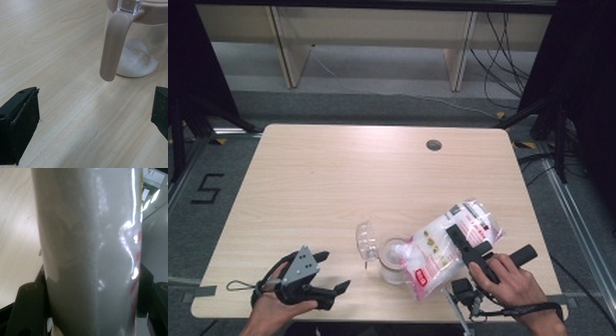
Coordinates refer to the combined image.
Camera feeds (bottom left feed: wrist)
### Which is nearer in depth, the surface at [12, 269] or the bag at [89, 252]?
the bag at [89, 252]

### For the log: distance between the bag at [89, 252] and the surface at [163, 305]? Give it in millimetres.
38 millimetres

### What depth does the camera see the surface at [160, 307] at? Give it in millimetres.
65 millimetres

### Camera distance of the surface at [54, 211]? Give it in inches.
2.2 inches

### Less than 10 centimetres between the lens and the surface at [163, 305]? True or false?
true

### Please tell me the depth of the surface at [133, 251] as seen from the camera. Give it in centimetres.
6.3 centimetres

